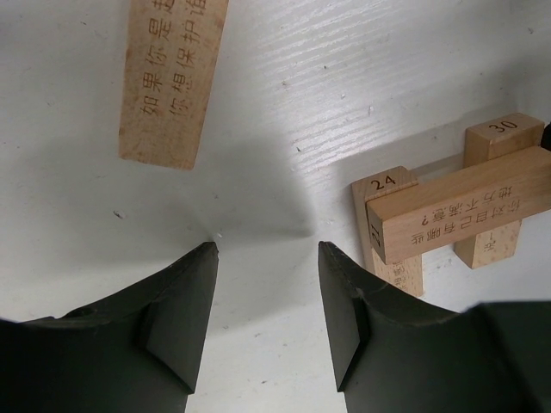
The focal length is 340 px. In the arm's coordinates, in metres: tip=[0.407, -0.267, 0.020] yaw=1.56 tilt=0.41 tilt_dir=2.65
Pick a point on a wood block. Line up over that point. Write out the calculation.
Wood block: pixel (175, 36)
Going straight down, the gripper lands at: (262, 241)
Offset right in the picture ≈ -0.025 m
Offset up in the picture ≈ 0.085 m
Picture right, in the arm's axes = (cos(yaw), sin(yaw)) = (cos(1.56), sin(1.56)) = (0.011, 1.000)
Picture up, in the arm's axes = (-sin(yaw), cos(yaw)) = (-1.000, 0.011)
Move = offset right * picture right + offset up * picture up = -0.025 * (0.011, 1.000) + 0.085 * (-1.000, 0.011) = (-0.085, -0.024) m
New position = tip + move = (0.407, -0.267) + (-0.085, -0.024) = (0.322, -0.291) m
Distance to move = sqrt((-0.085)^2 + (-0.024)^2) = 0.088 m
Lined up to begin with (within 0.02 m)? 0.088 >= 0.02, so no
